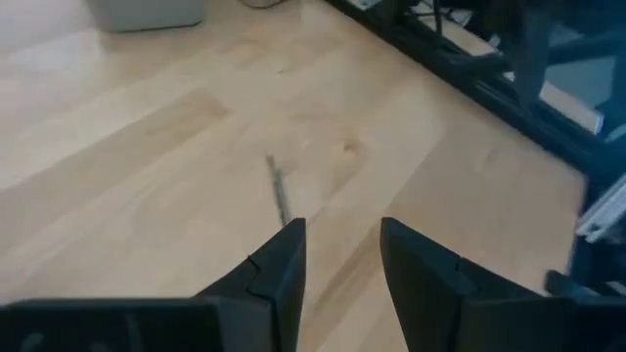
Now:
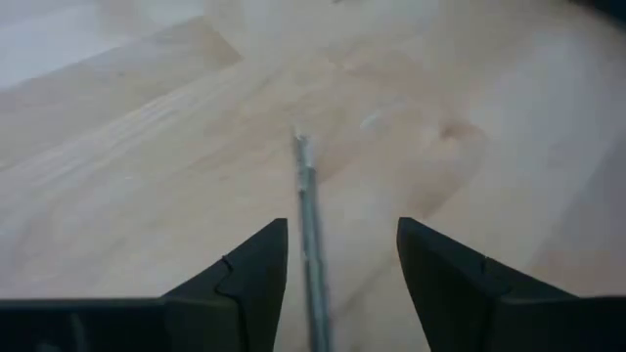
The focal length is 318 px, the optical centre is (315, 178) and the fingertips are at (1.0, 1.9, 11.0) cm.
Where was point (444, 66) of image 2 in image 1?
[345, 108]
